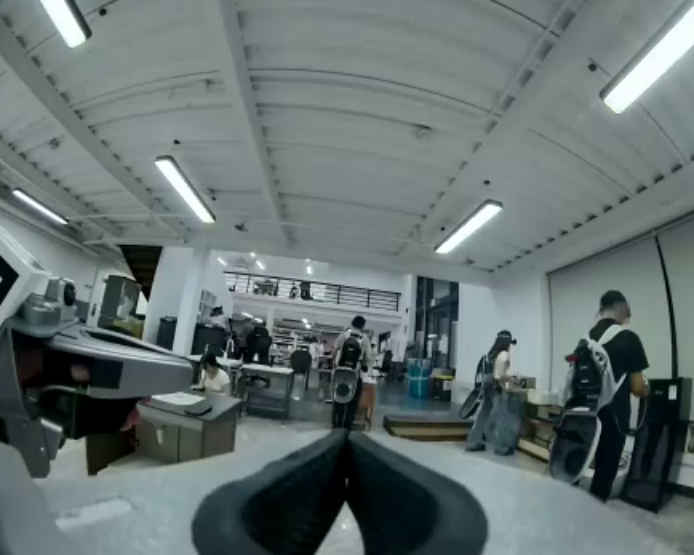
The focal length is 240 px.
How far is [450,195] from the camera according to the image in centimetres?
264.1

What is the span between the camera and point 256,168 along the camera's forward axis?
2.36 meters

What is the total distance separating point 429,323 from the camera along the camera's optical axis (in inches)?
219.85

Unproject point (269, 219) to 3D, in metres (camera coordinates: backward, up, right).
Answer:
(-3.611, 0.903, -1.184)

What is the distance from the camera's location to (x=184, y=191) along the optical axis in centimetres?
240.1

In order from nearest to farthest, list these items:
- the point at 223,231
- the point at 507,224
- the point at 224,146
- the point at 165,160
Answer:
1. the point at 165,160
2. the point at 224,146
3. the point at 507,224
4. the point at 223,231

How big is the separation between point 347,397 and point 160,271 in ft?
14.53

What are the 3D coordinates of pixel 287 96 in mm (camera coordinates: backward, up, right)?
(-1748, 1495, -478)

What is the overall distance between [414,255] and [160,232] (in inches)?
194.30

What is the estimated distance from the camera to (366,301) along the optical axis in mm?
5441

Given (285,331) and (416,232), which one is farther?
(285,331)

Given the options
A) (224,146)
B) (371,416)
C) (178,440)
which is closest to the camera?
(178,440)

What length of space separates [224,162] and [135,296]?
13.666ft

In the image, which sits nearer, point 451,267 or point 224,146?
point 224,146

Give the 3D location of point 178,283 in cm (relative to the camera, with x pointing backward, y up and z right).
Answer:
(-433.9, -5.0, -344.5)

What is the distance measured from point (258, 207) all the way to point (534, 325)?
14.985 feet

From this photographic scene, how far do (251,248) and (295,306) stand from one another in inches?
64.72

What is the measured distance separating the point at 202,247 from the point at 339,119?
3.54 metres

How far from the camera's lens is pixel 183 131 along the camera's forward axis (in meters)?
2.02

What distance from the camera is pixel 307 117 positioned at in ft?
6.38

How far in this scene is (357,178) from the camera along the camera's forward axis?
8.750 ft

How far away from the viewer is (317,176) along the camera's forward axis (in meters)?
2.71

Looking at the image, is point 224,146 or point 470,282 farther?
point 470,282
